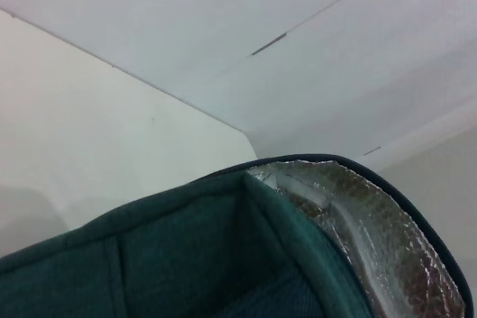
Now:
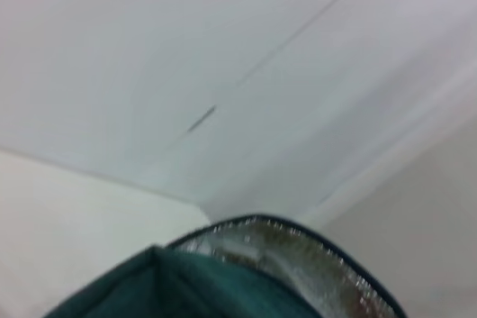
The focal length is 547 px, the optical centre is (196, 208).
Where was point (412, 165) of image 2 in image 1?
[473, 131]
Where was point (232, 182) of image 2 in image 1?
[286, 116]
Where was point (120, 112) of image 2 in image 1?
[189, 18]
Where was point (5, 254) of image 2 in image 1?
[54, 147]
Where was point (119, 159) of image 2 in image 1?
[177, 70]
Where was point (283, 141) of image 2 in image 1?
[348, 81]
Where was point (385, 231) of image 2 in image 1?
[428, 194]
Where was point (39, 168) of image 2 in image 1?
[96, 64]
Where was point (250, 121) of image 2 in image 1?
[321, 53]
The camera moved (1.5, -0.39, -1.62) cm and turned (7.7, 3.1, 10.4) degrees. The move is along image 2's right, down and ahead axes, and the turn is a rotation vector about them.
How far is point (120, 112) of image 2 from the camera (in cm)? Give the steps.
In image 1: (189, 18)
Lens distortion: small
Corrected for the turn = (189, 18) rotated by (-7.7, -3.1, -10.4) degrees = (134, 103)
Shift in x = 134 - 120 = 14 px
Pixels from centre = 134 - 196 = -62 px
Depth = (focal length * move right - pixels from centre * move ahead) / shift = (547 * 1.5 - (-62) * (-1.62)) / 14 = (820.5 - 100.44) / 14 = 720.06 / 14 = 51.4 cm
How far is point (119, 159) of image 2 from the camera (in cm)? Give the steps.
In image 1: (177, 70)
Lens distortion: small
Corrected for the turn = (177, 70) rotated by (-7.7, -3.1, -10.4) degrees = (131, 153)
Shift in x = 131 - 119 = 12 px
Pixels from centre = 131 - 196 = -65 px
Depth = (focal length * move right - pixels from centre * move ahead) / shift = (547 * 1.5 - (-65) * (-1.62)) / 12 = (820.5 - 105.3) / 12 = 715.2 / 12 = 59.6 cm
